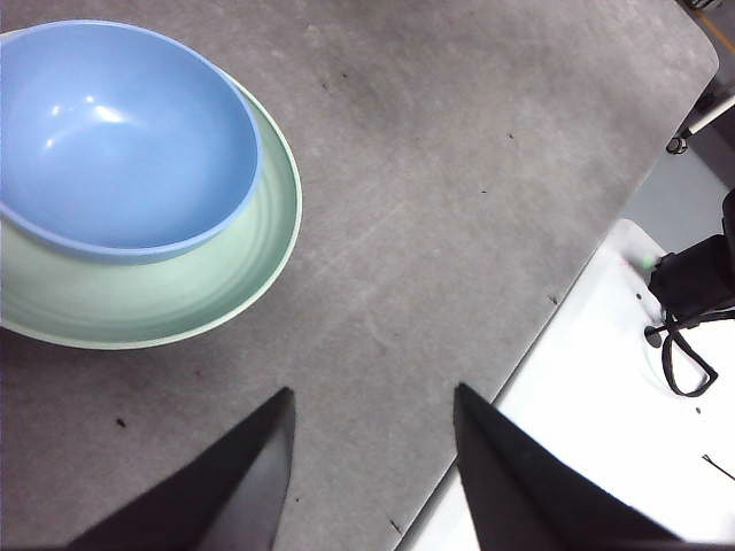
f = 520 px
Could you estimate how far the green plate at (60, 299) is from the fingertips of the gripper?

Looks like 20.6 centimeters.

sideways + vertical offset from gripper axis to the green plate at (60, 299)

Move 15.6 centimeters left and 3.0 centimeters down.

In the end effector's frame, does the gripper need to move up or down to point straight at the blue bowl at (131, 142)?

Move up.

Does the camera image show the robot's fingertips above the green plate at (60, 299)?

No.

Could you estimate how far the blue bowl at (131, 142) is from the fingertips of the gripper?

Looks like 25.9 centimeters.

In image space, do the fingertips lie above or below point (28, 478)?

In the 2D image, the fingertips are above point (28, 478).

